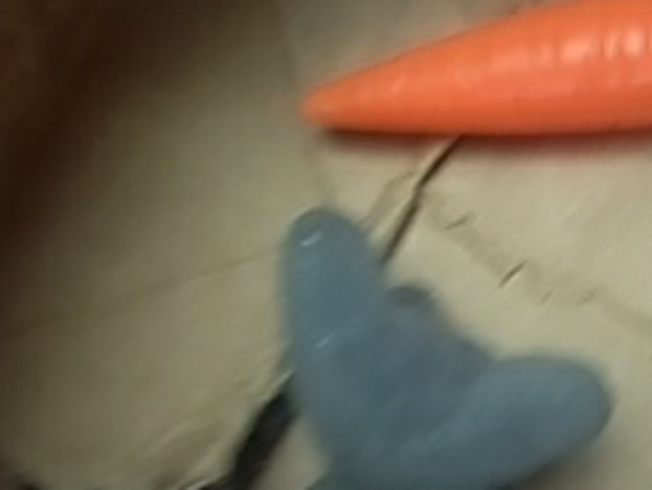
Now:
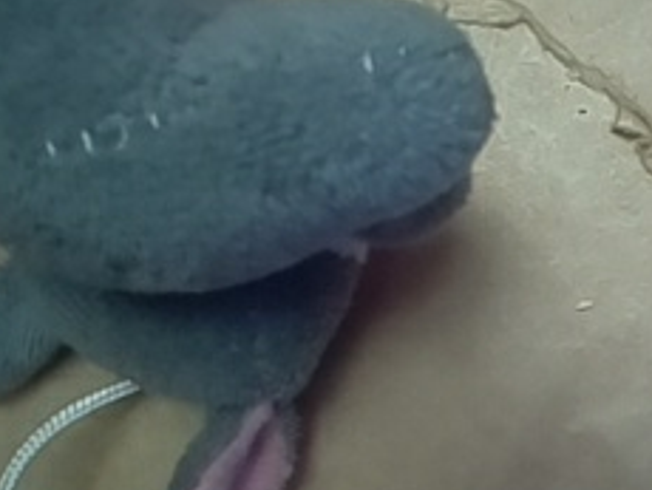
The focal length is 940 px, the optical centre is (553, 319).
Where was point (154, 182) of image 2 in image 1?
[461, 460]
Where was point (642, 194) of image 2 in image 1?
out of view
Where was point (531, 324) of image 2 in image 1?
[621, 476]
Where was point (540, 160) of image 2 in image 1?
[613, 377]
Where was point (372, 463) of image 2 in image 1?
out of view
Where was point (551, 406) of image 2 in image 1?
out of view
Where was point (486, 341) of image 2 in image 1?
out of view
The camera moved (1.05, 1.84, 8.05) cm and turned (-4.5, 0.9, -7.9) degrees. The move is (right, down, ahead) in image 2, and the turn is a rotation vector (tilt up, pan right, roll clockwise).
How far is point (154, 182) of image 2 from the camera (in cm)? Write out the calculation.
Same point in image 1: (461, 460)
Lens distortion: small
Without the rotation = (461, 460) rotated by (4.5, -0.9, 7.9) degrees = (434, 371)
Disparity in x = 434 - 154 = 280 px
Pixels from centre = 434 - 553 = -119 px
Depth = (focal length × move right - pixels from centre × move ahead) / disparity = (940 × 1.05 - (-119) × 8.05) / 280 = (987 - (-957.95)) / 280 = 1944.95 / 280 = 6.9 cm
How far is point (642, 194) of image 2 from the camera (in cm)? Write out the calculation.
Same point in image 1: out of view, so can't triangulate
Depth ≈ 12.0 cm
